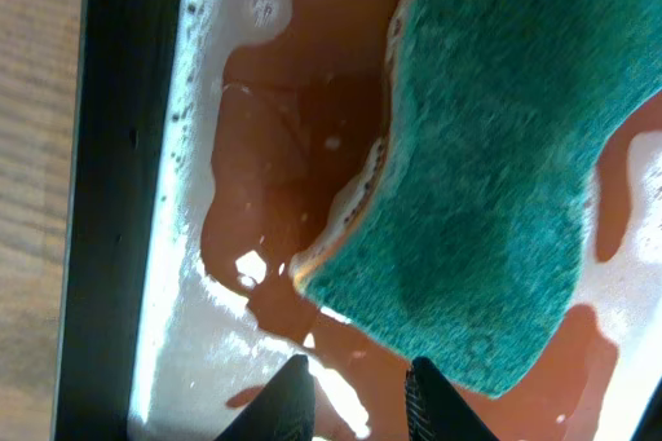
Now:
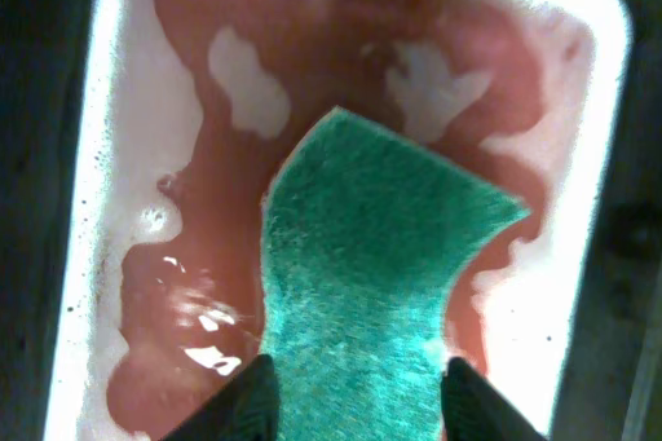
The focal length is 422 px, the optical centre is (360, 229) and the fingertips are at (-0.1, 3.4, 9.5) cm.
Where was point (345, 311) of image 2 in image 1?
[492, 139]
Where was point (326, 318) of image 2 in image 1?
[466, 148]
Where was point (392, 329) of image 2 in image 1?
[542, 170]
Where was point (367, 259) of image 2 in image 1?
[534, 70]
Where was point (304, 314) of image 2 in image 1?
[439, 142]
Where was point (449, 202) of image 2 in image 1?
[649, 8]
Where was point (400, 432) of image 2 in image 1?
[530, 295]
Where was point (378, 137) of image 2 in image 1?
out of view
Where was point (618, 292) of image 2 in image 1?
out of view
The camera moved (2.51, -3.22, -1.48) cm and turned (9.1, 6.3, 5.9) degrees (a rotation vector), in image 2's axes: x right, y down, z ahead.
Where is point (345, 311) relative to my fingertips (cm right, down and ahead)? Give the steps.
Match in image 1: (492, 139)
Lens distortion: small
Without the rotation = (492, 139) rotated by (-9.1, -6.3, -5.9) degrees = (434, 199)
Shift in y = 199 - 311 = -112 px
Pixels from centre = 199 - 229 = -30 px
Depth = (focal length * move down - pixels from centre * move ahead) / shift = (422 * (-3.22) - (-30) * (-1.48)) / (-112) = (-1358.84 - 44.4) / (-112) = -1403.24 / (-112) = 12.5 cm
Right of the camera = (x - centre x) * depth / focal length = (345 - 360) * 12.5 / 422 = -0.4 cm
Down from the camera = (y - centre y) * depth / focal length = (311 - 229) * 12.5 / 422 = 2.4 cm
Offset = (right, down, depth) - fingertips = (-0.4, 2.4, 12.5) - (-0.1, 3.4, 9.5) = (-0.3, -1.0, 3.0) cm
If I closed now, would that point be between the fingertips? no
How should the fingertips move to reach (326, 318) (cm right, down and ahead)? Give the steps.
Match in image 1: (466, 148)
Lens distortion: small
Without the rotation = (466, 148) rotated by (-9.1, -6.3, -5.9) degrees = (411, 209)
Shift in y = 209 - 318 = -109 px
Pixels from centre = 209 - 229 = -20 px
Depth = (focal length * move down - pixels from centre * move ahead) / shift = (422 * (-3.22) - (-20) * (-1.48)) / (-109) = (-1358.84 - 29.6) / (-109) = -1388.44 / (-109) = 12.7 cm
Right of the camera = (x - centre x) * depth / focal length = (326 - 360) * 12.7 / 422 = -1.0 cm
Down from the camera = (y - centre y) * depth / focal length = (318 - 229) * 12.7 / 422 = 2.7 cm
Offset = (right, down, depth) - fingertips = (-1.0, 2.7, 12.7) - (-0.1, 3.4, 9.5) = (-0.9, -0.7, 3.2) cm
If I closed now, would that point be between the fingertips? no
